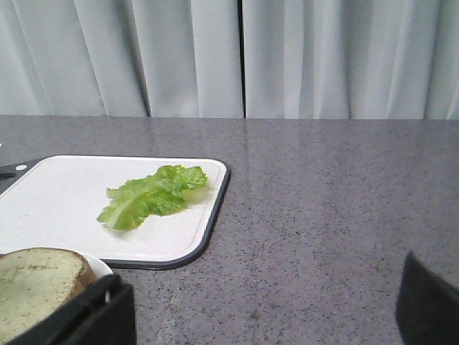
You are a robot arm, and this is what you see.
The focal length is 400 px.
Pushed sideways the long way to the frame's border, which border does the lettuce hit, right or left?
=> right
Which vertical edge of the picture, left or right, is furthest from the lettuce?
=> right
